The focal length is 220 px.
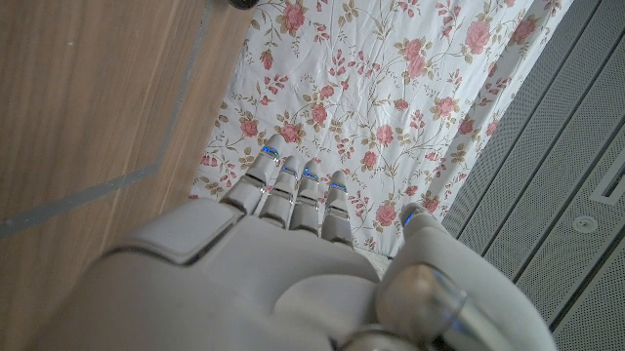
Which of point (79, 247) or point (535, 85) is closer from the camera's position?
point (79, 247)

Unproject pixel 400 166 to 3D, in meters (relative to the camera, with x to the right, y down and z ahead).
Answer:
(0.299, -0.055, 0.769)

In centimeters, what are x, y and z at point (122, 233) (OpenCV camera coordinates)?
(-32.0, 7.7, 35.7)

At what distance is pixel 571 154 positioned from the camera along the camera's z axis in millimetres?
1139

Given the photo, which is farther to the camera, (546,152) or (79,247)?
(546,152)

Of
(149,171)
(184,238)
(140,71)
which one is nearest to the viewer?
(184,238)

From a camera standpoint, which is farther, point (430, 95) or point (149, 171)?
point (430, 95)

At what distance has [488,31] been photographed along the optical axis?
672mm

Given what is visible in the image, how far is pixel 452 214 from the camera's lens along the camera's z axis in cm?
164.4

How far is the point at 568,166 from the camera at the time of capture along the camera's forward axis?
113.2cm

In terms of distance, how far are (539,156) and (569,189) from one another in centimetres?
24.5

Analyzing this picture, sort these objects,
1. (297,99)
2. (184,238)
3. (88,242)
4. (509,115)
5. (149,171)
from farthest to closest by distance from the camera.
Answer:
(509,115) → (297,99) → (149,171) → (88,242) → (184,238)

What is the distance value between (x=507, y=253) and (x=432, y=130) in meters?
1.009

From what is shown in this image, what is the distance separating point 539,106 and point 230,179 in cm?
185.4

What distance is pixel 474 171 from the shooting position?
1.609m

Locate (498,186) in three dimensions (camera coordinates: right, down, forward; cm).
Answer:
(118.4, 2.2, 141.2)

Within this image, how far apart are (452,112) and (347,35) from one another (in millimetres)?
423

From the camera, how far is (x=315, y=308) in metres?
0.057

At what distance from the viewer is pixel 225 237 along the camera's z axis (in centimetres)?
6.7

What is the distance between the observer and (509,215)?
130.0 centimetres

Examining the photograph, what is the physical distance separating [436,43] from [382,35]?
174 mm

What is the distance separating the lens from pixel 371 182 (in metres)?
0.772

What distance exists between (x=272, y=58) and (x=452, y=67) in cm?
56.3
